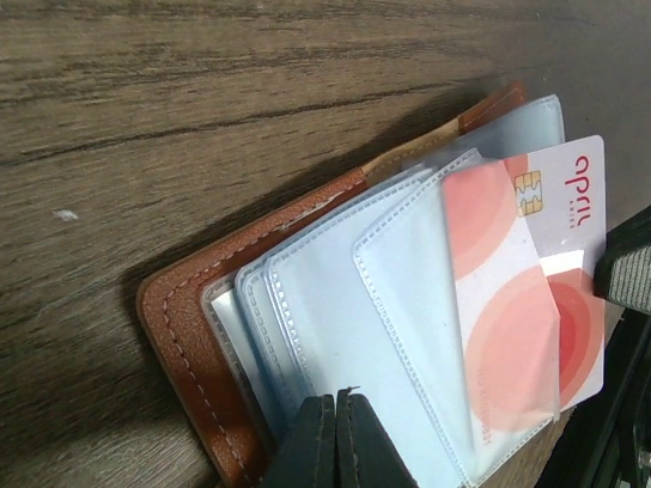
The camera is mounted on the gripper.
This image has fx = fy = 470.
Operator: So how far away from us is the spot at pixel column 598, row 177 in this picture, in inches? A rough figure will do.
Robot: 5 in
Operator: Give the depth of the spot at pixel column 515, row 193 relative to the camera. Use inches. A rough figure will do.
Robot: 5 in
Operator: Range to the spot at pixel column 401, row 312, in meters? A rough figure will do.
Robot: 0.11 m
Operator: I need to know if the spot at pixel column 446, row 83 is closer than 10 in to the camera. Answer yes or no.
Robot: Yes
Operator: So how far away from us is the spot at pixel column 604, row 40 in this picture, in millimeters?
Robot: 292 mm
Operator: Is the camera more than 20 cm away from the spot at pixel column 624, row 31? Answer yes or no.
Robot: Yes
